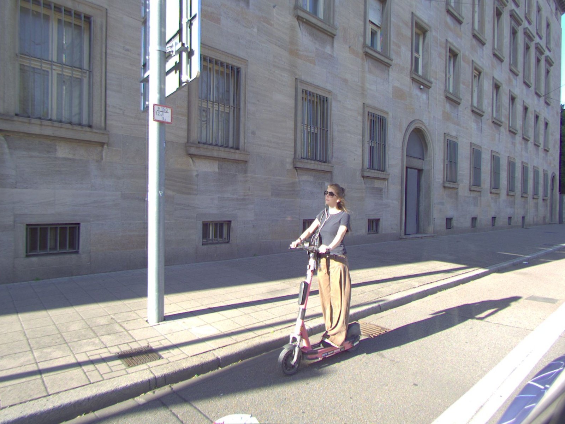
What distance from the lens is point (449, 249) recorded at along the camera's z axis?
38.5ft

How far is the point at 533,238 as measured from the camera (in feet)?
56.1

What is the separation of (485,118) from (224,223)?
18.2 m

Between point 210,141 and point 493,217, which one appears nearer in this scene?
point 210,141

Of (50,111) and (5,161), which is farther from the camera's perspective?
(50,111)

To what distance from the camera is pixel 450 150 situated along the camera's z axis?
55.7ft

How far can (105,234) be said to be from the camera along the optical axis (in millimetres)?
6337

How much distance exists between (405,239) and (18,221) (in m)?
12.3

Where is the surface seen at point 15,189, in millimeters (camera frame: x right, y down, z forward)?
(-4306, -346, 5347)

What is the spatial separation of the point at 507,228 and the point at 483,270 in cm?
1703

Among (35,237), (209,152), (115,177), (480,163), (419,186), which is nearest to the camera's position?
(35,237)

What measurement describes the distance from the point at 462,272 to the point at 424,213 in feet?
27.3

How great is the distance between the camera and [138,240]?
674cm

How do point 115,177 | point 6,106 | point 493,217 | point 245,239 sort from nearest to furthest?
point 6,106 < point 115,177 < point 245,239 < point 493,217

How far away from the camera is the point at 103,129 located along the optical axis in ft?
20.3

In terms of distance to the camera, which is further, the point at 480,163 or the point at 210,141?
the point at 480,163

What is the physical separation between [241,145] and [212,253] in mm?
2584

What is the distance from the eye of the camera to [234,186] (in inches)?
331

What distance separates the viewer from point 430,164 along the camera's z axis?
15.9m

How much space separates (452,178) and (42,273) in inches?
668

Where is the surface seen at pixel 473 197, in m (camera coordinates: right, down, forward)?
(9.99, -0.76, 19.25)

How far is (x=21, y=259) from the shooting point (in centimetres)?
542

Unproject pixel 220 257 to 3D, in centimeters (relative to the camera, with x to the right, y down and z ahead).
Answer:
(-147, 103, 813)
